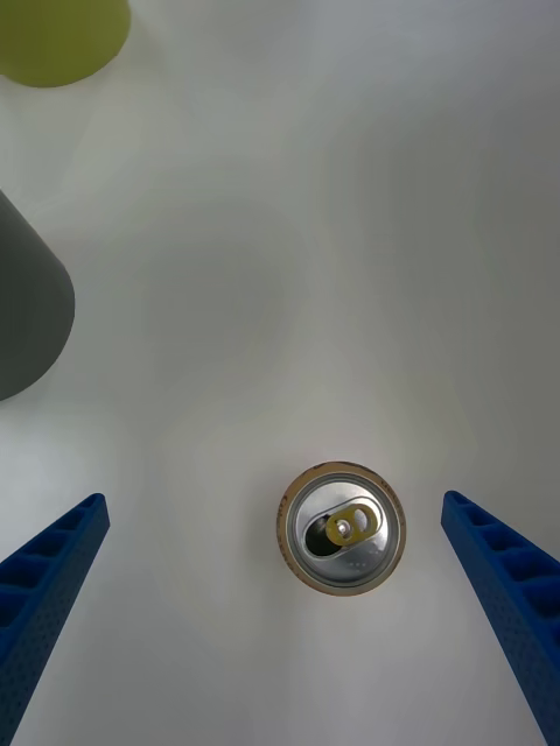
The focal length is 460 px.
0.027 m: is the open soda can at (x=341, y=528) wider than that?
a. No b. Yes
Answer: b
